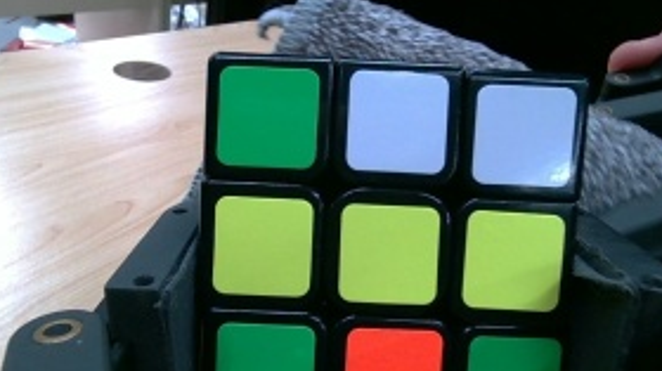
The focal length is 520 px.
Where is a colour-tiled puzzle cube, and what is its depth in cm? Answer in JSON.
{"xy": [391, 192], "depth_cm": 8.3}
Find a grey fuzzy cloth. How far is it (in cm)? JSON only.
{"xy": [622, 164], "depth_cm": 13.7}
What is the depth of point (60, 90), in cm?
39.0
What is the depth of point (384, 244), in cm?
8.4
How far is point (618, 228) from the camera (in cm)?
12.7
